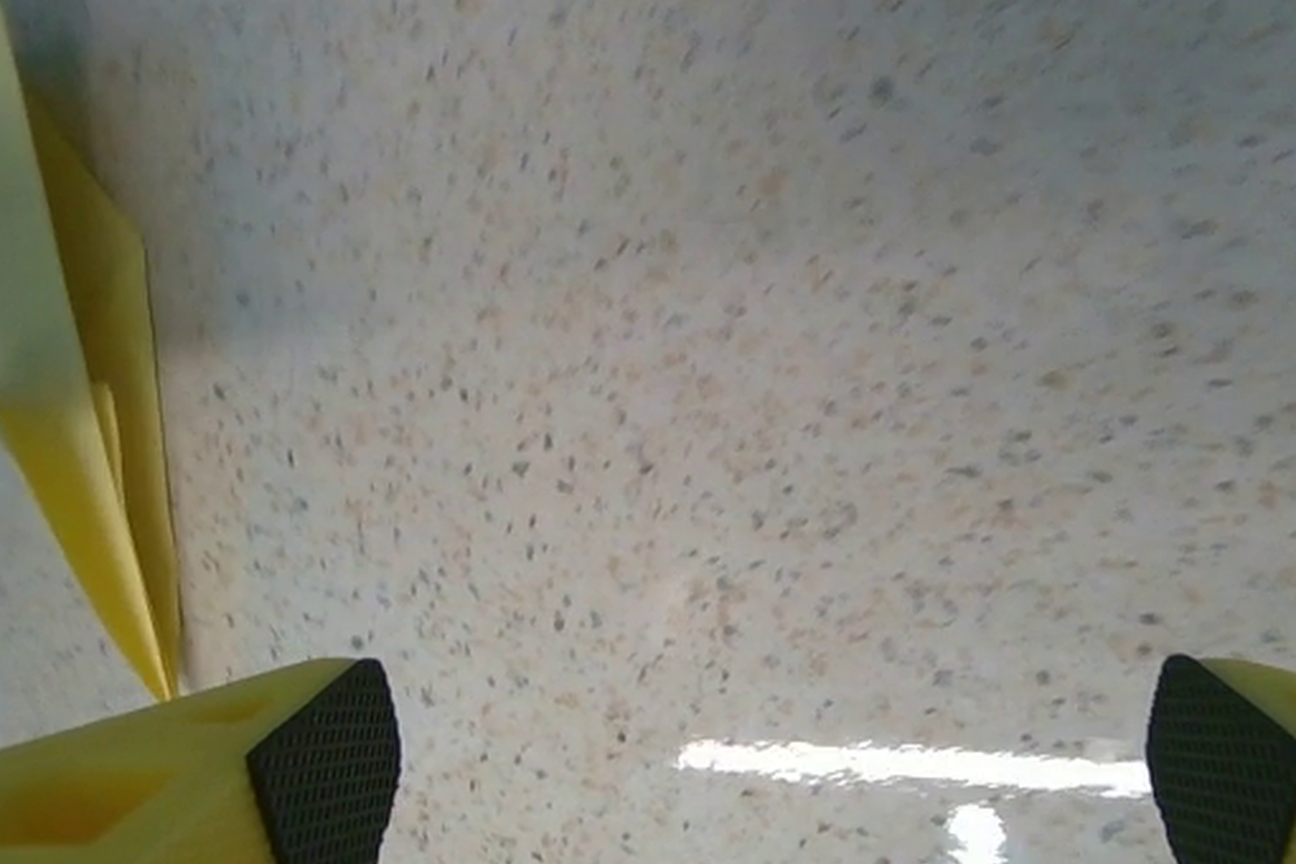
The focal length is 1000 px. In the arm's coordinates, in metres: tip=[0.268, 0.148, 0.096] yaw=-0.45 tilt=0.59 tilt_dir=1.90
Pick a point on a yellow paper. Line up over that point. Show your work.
Yellow paper: pixel (39, 252)
Spot straight below the gripper: (987, 511)
Gap right in the image ≈ -0.257 m
Gap up in the image ≈ 0.051 m
Image right, in the arm's axes = (cos(yaw), sin(yaw)) = (cos(-0.45), sin(-0.45)) = (0.900, -0.435)
Image up, in the arm's axes = (-sin(yaw), cos(yaw)) = (0.435, 0.900)
Move = gap right × image right + gap up × image up = -0.257 × (0.900, -0.435) + 0.051 × (0.435, 0.900) = (-0.209, 0.158) m
New position = tip + move = (0.268, 0.148) + (-0.209, 0.158) = (0.059, 0.306) m
Length of the move = √((-0.209)² + 0.158²) = 0.262 m
Lined up before the move (within 0.02 m)? 0.262 ≥ 0.02, so no
